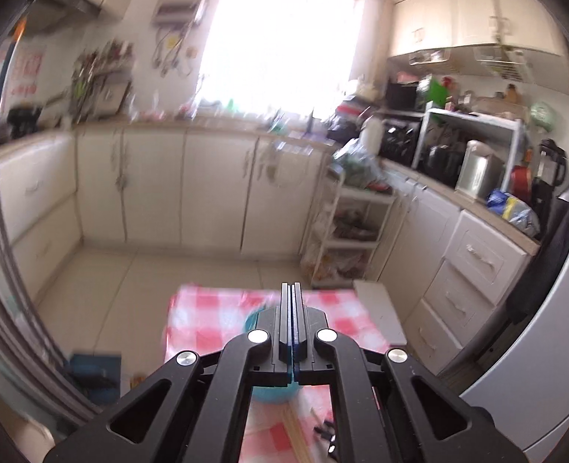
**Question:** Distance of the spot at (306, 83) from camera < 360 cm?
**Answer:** yes

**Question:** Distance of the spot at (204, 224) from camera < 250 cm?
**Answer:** yes

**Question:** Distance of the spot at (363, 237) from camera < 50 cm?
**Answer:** no

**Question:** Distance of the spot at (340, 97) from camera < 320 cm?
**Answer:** yes

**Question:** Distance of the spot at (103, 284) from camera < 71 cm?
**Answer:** no

